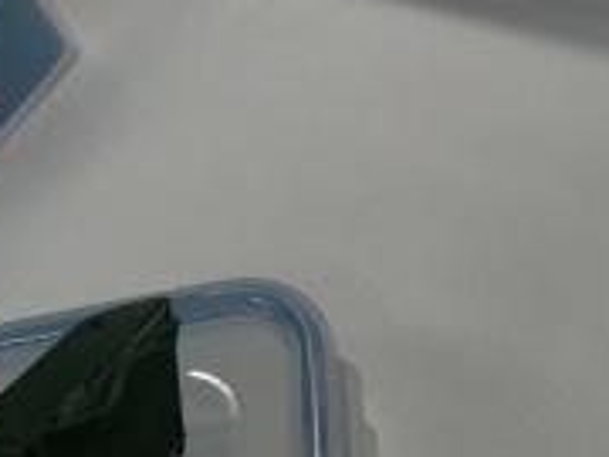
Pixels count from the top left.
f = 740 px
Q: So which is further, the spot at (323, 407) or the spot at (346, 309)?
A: The spot at (346, 309).
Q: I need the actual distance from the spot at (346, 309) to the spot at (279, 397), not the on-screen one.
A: Roughly 7.0 cm.
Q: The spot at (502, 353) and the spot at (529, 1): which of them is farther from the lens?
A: The spot at (529, 1).
